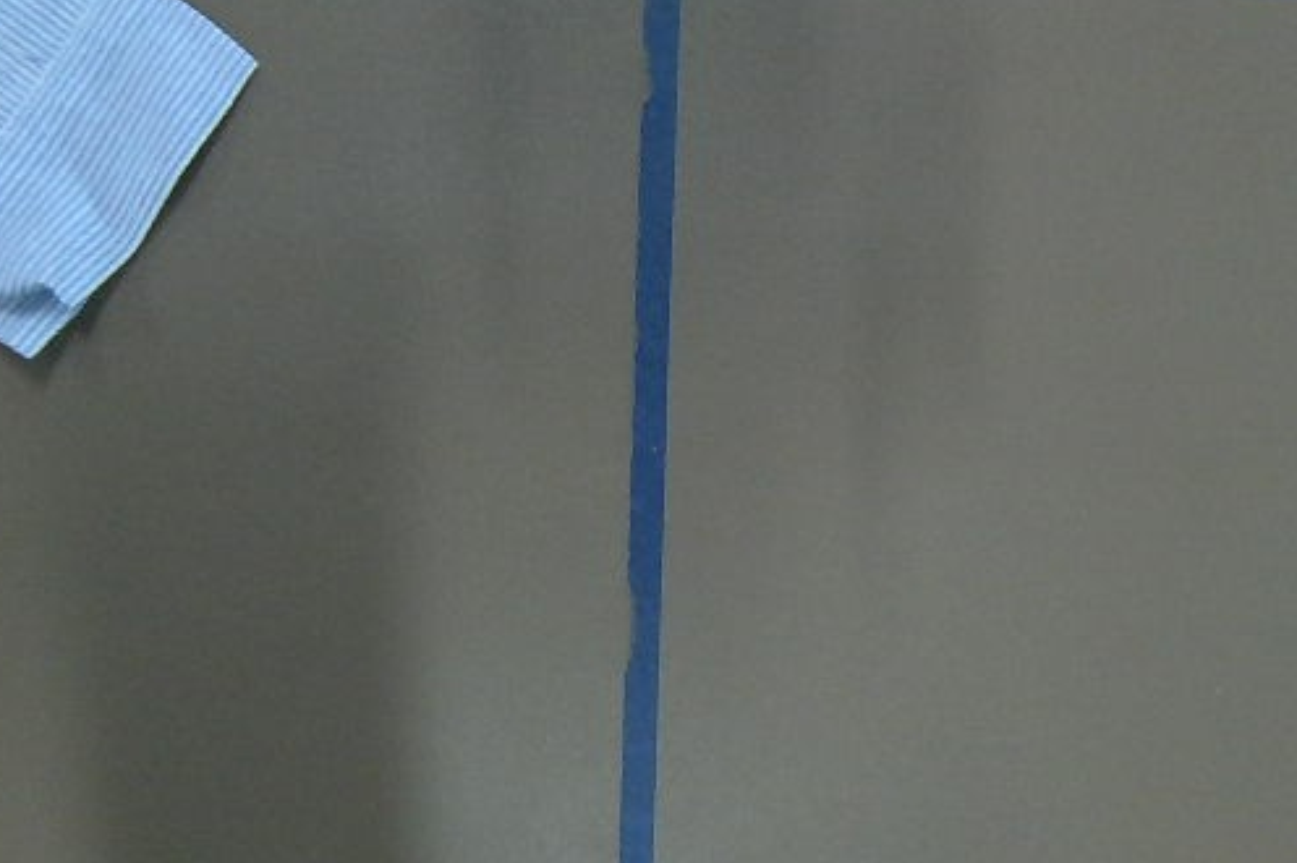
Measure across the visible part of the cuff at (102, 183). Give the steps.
Actual size ~ 4.5 cm
Edges: (11, 120), (153, 218)
Size in pixels = sqrt((153 - 11)**2 + (218 - 120)**2) = 173 px
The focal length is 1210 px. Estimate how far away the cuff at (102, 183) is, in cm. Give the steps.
Distance from the camera = focal length * actual size / size in pixels = 1210 * 4.5 / 173 = 31.5 cm
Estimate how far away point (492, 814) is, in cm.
35.0
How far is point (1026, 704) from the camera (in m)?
0.358
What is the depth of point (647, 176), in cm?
33.7
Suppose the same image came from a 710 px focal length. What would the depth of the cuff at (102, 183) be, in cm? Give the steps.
Distance from the camera = focal length * actual size / size in pixels = 710 * 4.5 / 173 = 18.5 cm
